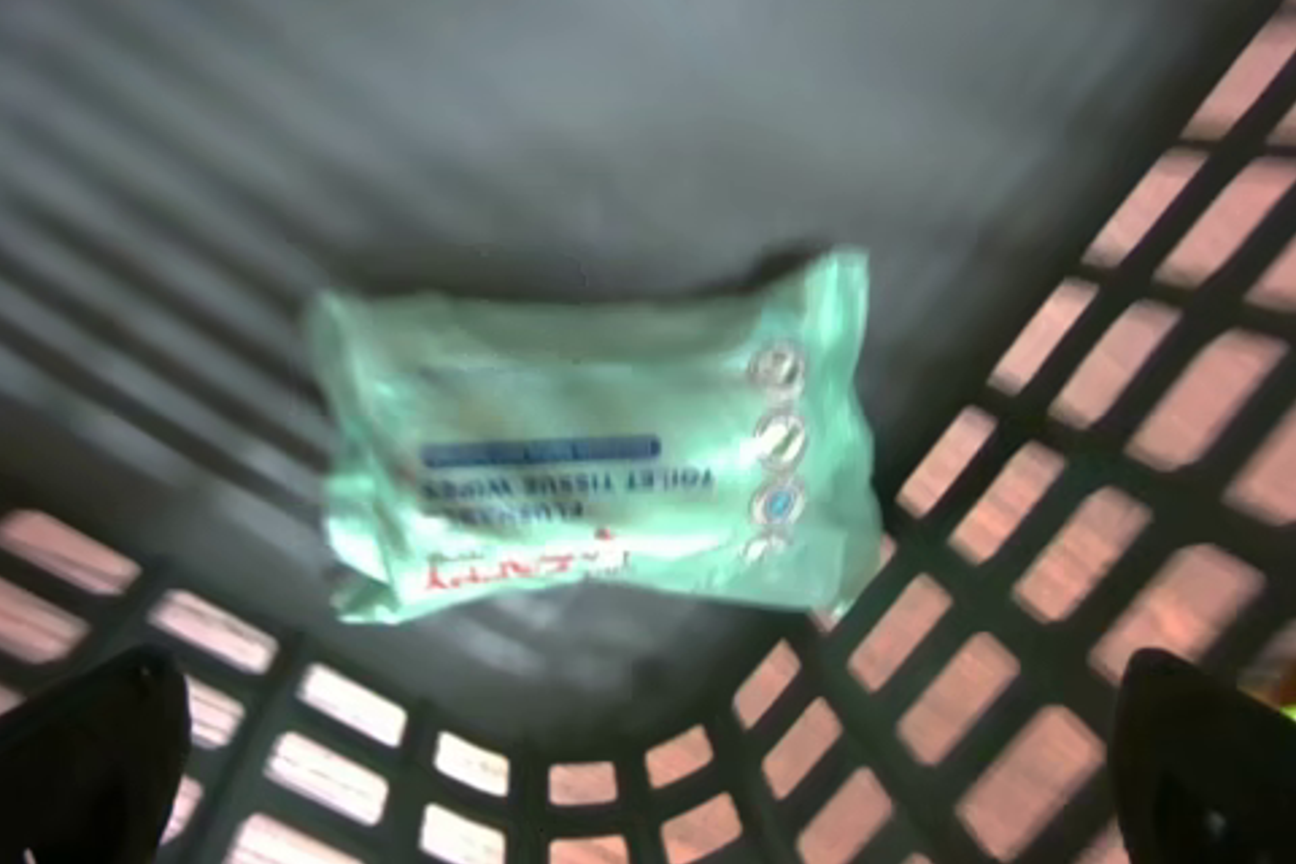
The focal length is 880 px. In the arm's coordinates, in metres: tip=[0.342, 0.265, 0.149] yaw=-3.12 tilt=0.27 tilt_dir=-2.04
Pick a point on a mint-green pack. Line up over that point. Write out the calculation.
Mint-green pack: pixel (587, 441)
Going straight down, the gripper lands at: (573, 445)
Error right in the picture ≈ 0.003 m
Error up in the picture ≈ 0.001 m
Picture right, in the arm's axes = (cos(yaw), sin(yaw)) = (cos(-3.12), sin(-3.12)) = (-1.000, -0.022)
Picture up, in the arm's axes = (-sin(yaw), cos(yaw)) = (0.022, -1.000)
Move = error right · picture right + error up · picture up = 0.003 · (-1.000, -0.022) + 0.001 · (0.022, -1.000) = (-0.003, -0.001) m
Target = tip + move = (0.342, 0.265) + (-0.003, -0.001) = (0.339, 0.264) m
Length of the move = √((-0.003)² + (-0.001)²) = 0.003 m
Lined up before the move (within 0.02 m)? 0.003 < 0.02, so yes
